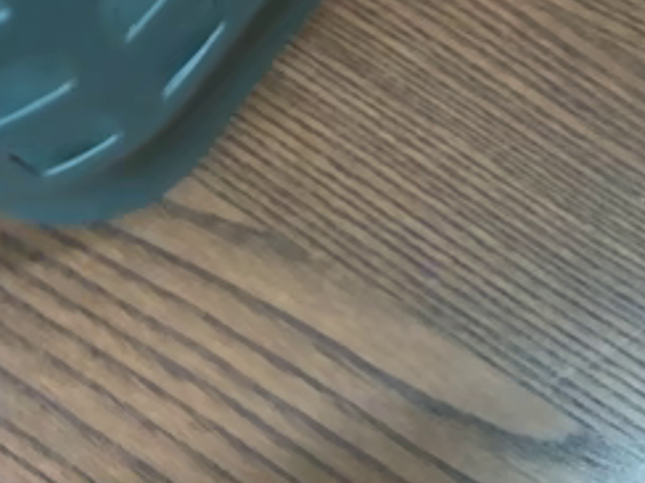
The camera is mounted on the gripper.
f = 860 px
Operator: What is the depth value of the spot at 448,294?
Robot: around 20.2 cm
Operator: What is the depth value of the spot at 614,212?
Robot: around 20.1 cm
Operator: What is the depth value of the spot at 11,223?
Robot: around 23.1 cm
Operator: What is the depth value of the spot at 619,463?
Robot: around 18.0 cm
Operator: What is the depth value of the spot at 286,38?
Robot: around 23.1 cm
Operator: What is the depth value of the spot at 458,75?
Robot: around 22.2 cm
